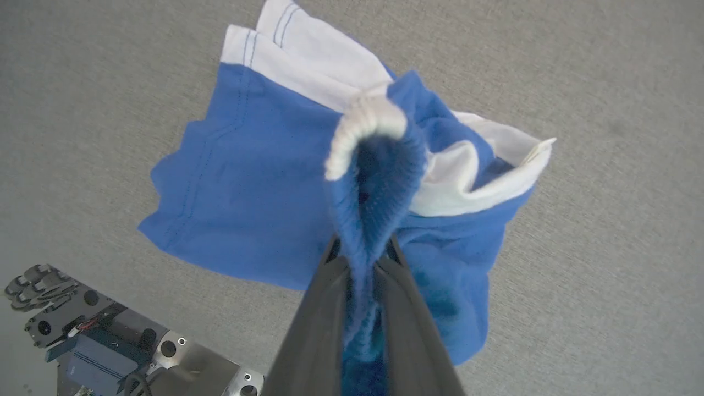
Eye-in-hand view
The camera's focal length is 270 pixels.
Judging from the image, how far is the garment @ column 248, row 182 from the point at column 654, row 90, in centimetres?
29.4 cm
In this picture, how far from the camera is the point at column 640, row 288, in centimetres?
Maybe 19.3 cm.
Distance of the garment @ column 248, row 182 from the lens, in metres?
About 0.168 m.
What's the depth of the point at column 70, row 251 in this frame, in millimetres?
199 mm from the camera.
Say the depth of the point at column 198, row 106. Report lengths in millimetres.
Estimated at 180 mm.
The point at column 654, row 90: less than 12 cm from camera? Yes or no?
no
